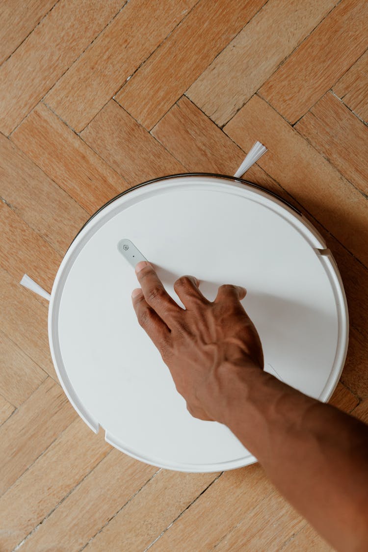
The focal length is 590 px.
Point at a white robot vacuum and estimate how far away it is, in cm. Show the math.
Location: (214, 256)
Edge pixels: (66, 393), (311, 225)
Size in pixels = sqrt((311 - 66)**2 + (393 - 225)**2) = 297 px
Real size ~ 34.5 cm
Depth = focal length * real size / size in pixels = 590 * 34.5 / 297 = 68.5 cm
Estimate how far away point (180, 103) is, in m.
0.799
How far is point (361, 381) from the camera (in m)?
0.810
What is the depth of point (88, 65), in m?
0.804
